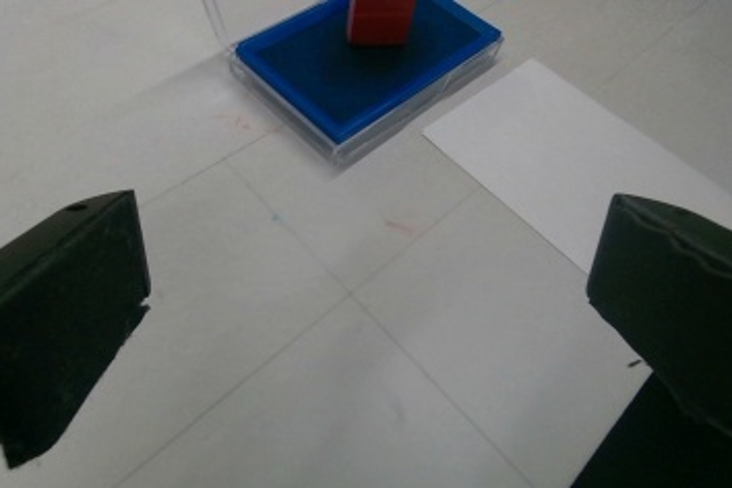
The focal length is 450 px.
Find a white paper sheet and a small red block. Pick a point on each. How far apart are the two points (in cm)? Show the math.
White paper sheet: pixel (571, 156), depth ≈ 24.2 cm
Small red block: pixel (379, 21), depth ≈ 23.8 cm
Gap across the image ≈ 12.6 cm
Depth gap = 24.2 - 23.8 = 0.4 cm
Straight-line distance = sqrt(gap across the image^2 + depth gap^2) = sqrt(12.6^2 + 0.4^2) = 12.6 cm
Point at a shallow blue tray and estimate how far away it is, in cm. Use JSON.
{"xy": [327, 94], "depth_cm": 22.7}
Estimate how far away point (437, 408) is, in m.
0.171
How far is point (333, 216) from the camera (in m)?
0.209
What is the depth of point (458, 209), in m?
0.217
